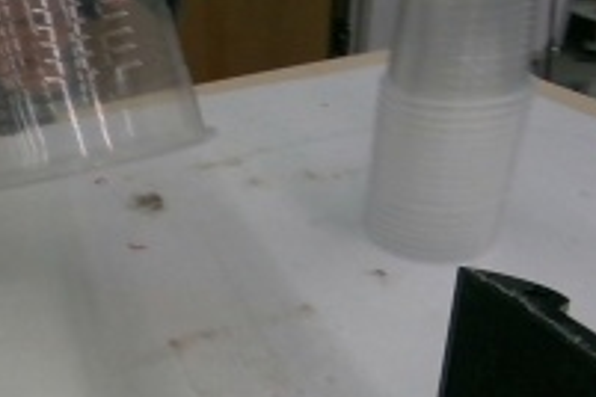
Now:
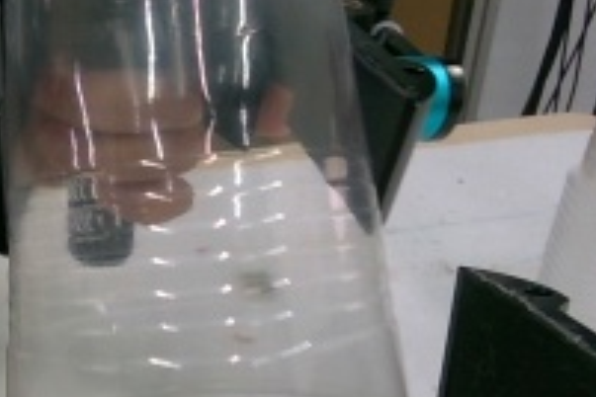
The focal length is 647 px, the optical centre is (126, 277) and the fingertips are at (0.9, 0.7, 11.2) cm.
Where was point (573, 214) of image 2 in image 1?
[387, 109]
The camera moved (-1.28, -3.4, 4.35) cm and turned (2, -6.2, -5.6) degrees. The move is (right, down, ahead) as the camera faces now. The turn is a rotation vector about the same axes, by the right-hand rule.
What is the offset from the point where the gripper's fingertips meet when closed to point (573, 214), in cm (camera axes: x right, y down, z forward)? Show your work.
Match in image 1: (387, 109)
Lens distortion: small
With the camera's turn undone = (387, 109) rotated by (-2, 6.2, 5.6) degrees = (485, 156)
Disparity in x = 485 − 573 = -88 px
Pixels from centre = 485 − 126 = 359 px
Depth = (focal length × move right − pixels from centre × move ahead) / disparity = (647 × (-1.28) − 359 × 4.35) / (-88) = (-828.16 − 1561.65) / (-88) = -2389.81 / (-88) = 27.2 cm
Right of the camera ≈ 19.0 cm
Down from the camera ≈ -2.7 cm
From the fingertips = (right, down, depth) − fingertips = (19.0, -2.7, 27.2) − (0.9, 0.7, 11.2) = (18.1, -3.4, 16.0) cm
Between the fingers? no
